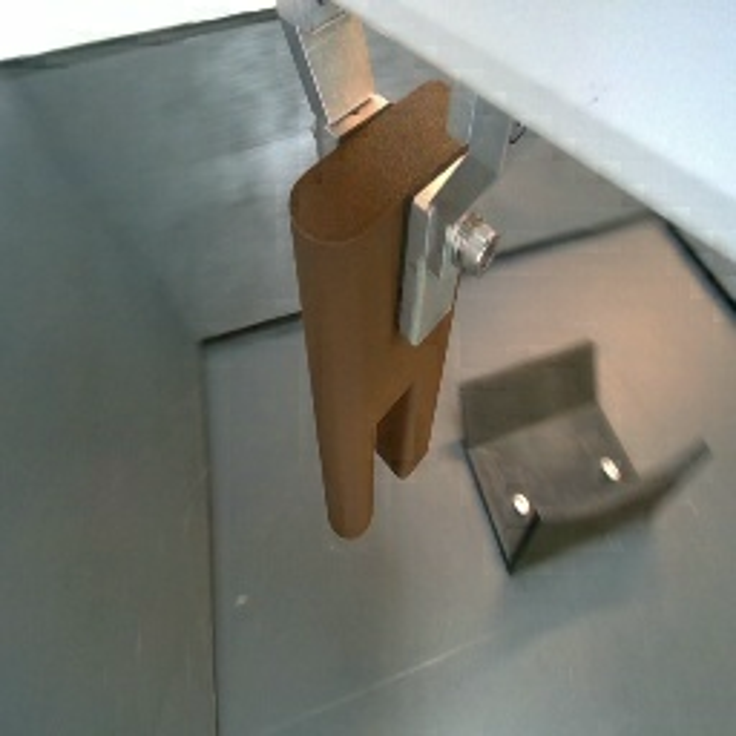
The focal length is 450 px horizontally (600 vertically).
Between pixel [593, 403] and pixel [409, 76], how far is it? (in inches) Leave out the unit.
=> 11.1
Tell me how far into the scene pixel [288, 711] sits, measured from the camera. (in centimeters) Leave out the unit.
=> 28.6
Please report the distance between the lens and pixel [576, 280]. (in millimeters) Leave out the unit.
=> 451
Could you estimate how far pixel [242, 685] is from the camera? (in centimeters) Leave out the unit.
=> 29.3
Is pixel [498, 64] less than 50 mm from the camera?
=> no
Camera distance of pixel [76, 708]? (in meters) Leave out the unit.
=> 0.227
